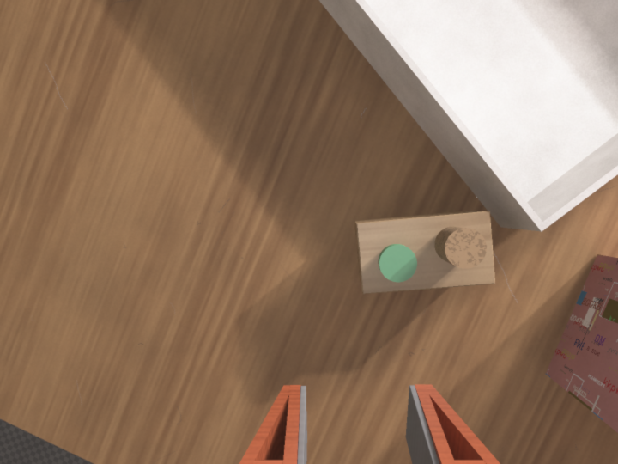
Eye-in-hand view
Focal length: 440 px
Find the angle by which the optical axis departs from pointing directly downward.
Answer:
5°
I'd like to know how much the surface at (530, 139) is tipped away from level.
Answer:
0°
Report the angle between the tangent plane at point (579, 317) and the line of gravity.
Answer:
0°
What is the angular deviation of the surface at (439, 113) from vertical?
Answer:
0°
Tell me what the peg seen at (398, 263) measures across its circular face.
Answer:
0.02 meters
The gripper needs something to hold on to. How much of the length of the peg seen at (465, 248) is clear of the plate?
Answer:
0.02 meters
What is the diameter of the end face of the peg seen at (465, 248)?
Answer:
0.02 meters
